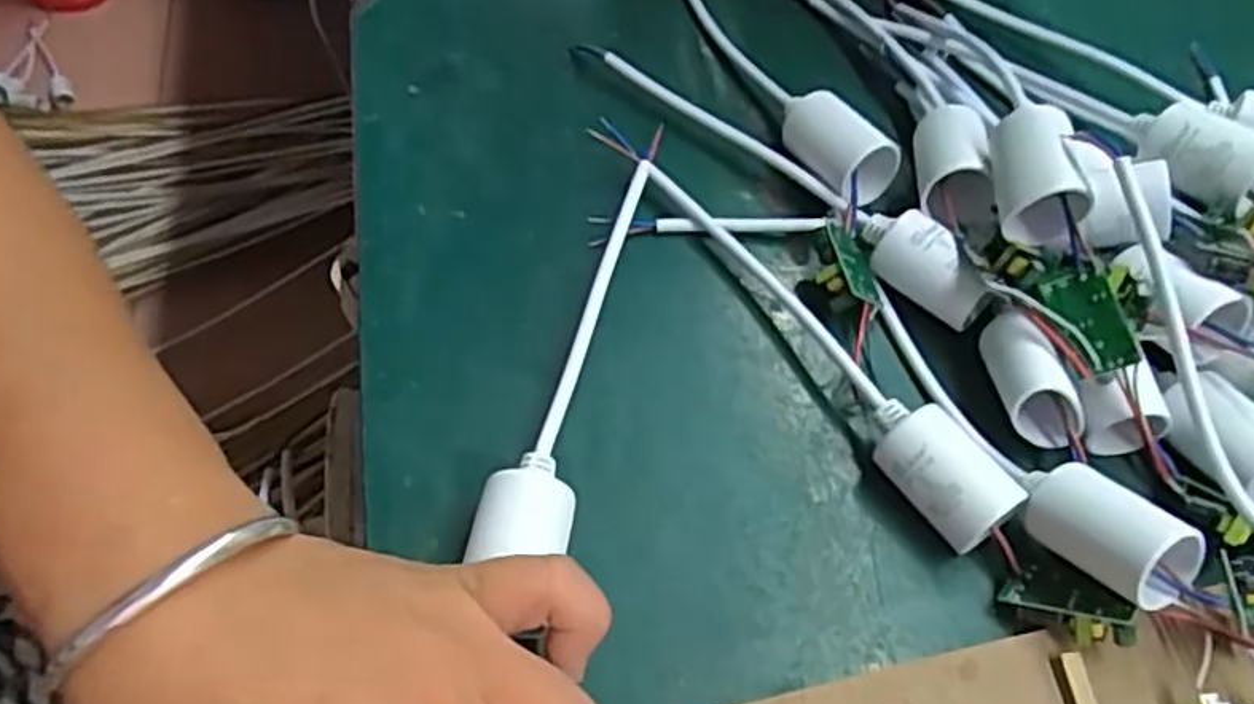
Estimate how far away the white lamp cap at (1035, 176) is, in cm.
31.7
